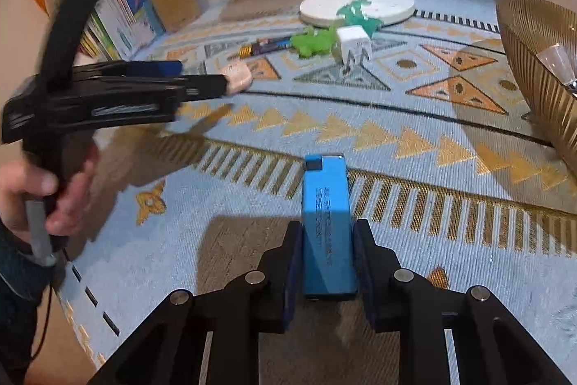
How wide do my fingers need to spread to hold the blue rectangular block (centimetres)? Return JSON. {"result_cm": 2.3}
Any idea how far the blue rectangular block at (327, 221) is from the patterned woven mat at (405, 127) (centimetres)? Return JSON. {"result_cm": 8.8}
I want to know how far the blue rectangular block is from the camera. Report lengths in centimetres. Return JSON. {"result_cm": 12.0}
